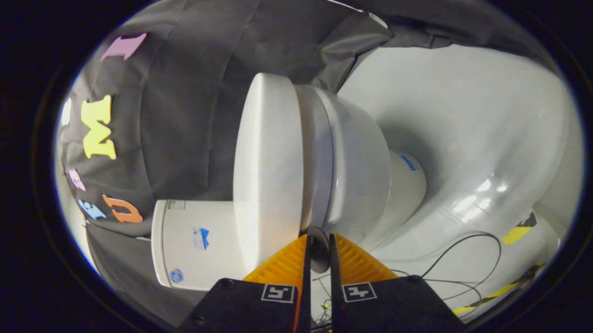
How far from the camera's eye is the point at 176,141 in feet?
2.660

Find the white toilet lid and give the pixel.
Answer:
[267,168]

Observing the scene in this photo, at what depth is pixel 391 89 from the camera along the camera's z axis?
535 millimetres

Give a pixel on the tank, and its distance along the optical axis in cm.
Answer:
(195, 243), 41.3 cm

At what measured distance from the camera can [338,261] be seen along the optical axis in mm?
95

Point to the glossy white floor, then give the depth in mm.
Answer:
[460, 130], 306 mm

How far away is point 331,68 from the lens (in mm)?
797

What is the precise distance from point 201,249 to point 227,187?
32.39 inches

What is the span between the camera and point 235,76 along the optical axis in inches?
29.30

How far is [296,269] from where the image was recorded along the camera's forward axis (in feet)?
0.306

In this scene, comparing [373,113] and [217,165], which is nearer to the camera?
[373,113]

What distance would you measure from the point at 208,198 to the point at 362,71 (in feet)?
4.352

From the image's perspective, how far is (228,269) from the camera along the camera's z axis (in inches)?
15.24

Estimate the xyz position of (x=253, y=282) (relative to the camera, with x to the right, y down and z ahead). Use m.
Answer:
(-0.025, 0.069, 0.072)

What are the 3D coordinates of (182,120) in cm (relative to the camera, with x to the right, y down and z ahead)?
(-60.7, -26.7, 76.4)

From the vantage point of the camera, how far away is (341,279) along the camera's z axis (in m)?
0.078

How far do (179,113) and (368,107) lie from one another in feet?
2.972

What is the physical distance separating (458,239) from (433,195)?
0.551ft

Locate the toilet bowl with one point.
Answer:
(358, 168)

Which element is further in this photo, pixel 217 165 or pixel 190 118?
pixel 217 165

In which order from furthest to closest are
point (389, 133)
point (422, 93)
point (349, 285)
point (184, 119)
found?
point (184, 119)
point (389, 133)
point (422, 93)
point (349, 285)
